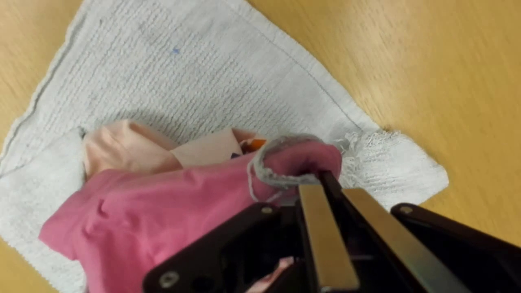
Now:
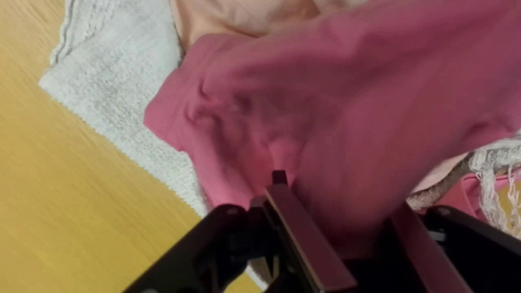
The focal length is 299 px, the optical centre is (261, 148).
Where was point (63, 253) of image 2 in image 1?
out of view
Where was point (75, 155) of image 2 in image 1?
out of view
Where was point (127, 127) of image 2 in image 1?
[36, 241]
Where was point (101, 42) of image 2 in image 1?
[27, 172]
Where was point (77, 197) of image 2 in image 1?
out of view
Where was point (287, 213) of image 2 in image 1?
on the gripper
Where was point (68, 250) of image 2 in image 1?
out of view
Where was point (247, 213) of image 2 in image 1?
on the gripper
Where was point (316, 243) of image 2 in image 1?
on the gripper
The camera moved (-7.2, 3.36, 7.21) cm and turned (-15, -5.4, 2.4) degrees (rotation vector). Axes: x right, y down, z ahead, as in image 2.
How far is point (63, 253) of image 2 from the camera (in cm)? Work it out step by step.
Same point in image 1: out of view, so can't triangulate
Depth ≈ 31.0 cm
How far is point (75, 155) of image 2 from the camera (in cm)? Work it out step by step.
Same point in image 1: out of view, so can't triangulate
Depth ≈ 26.6 cm
